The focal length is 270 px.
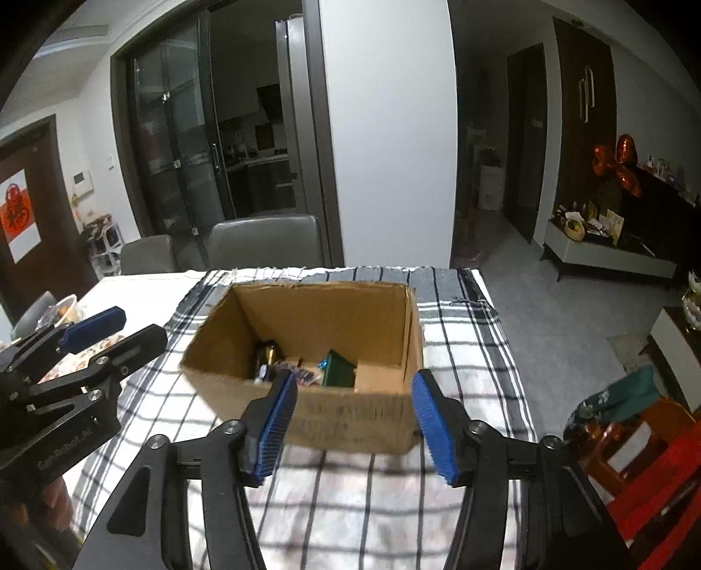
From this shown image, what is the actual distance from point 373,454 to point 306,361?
0.577 ft

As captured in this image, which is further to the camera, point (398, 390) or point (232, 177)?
point (232, 177)

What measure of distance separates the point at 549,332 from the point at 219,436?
1787 mm

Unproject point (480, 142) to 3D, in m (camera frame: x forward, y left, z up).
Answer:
(2.735, -1.604, 2.029)

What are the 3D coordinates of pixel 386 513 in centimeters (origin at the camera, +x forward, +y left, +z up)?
(22.7, -3.5, -23.1)

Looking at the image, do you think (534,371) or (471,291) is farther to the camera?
(534,371)

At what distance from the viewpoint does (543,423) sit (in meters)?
0.91

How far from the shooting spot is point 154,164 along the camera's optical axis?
4.311 ft

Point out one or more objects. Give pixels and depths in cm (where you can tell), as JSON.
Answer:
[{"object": "green packet", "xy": [340, 368], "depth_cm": 35.5}, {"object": "red chair", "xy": [657, 474]}]

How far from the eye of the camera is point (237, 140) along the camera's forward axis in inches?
120.82

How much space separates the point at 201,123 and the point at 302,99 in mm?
638

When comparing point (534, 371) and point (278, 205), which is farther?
point (278, 205)

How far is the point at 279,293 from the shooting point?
32.8cm

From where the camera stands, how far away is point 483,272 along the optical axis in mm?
1913

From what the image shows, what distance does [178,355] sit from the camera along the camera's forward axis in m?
0.44

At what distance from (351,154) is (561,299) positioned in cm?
173.2

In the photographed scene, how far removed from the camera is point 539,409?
3.194ft

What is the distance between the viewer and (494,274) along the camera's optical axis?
1.88 meters
